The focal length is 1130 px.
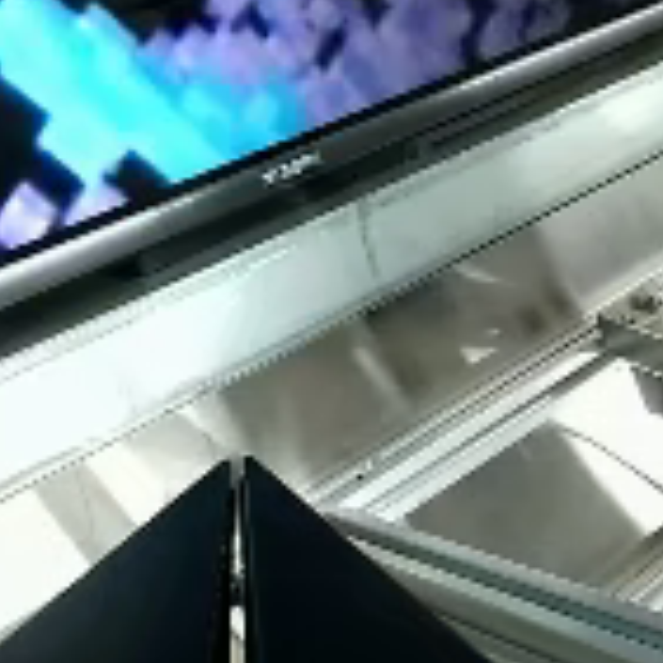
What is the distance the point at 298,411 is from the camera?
0.407 metres

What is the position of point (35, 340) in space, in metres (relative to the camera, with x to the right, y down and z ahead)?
(-0.091, 0.003, 0.342)

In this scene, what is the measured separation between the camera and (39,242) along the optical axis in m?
0.342

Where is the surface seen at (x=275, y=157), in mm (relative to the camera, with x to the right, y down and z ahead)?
(-20, -61, 394)

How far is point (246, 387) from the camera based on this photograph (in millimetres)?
392

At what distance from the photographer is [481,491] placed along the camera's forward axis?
45.7 centimetres

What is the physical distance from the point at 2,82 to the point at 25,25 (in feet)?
0.062

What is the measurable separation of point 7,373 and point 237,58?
0.435 ft

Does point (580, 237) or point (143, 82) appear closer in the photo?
point (143, 82)

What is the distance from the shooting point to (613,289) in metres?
0.502

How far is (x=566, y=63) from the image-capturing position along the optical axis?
0.484 m

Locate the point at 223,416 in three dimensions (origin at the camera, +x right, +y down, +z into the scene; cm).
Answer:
(-3.7, 2.9, 38.6)

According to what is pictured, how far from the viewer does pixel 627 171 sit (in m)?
0.512

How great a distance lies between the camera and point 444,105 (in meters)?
0.442

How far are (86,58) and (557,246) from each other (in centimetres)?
22.5

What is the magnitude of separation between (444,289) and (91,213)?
0.504 feet

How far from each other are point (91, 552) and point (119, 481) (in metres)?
0.024

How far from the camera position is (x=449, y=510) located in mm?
447

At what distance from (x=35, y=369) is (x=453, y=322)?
0.585 ft

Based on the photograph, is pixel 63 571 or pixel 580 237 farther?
pixel 580 237
